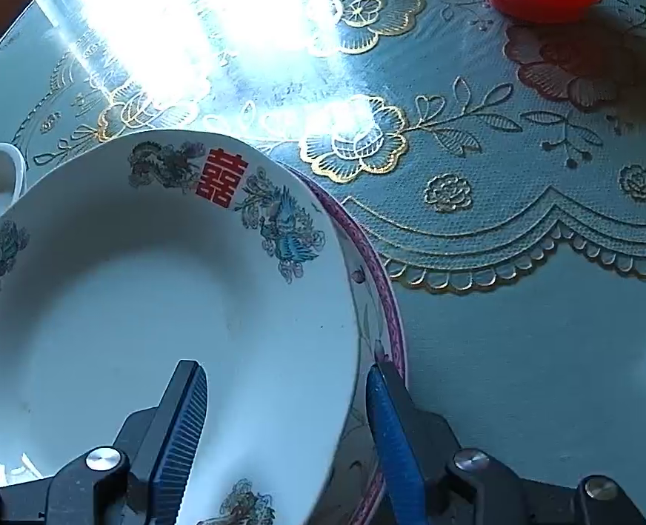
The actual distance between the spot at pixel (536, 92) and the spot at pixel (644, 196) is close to 0.078 metres.
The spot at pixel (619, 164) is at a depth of 0.177 metres.
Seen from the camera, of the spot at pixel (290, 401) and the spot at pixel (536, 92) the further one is the spot at pixel (536, 92).
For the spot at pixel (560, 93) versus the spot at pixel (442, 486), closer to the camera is the spot at pixel (442, 486).
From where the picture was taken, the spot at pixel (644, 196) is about 0.166 metres away.
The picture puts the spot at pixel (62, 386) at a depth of 0.167 metres.
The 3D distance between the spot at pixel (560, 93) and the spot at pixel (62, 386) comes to 0.275 metres.
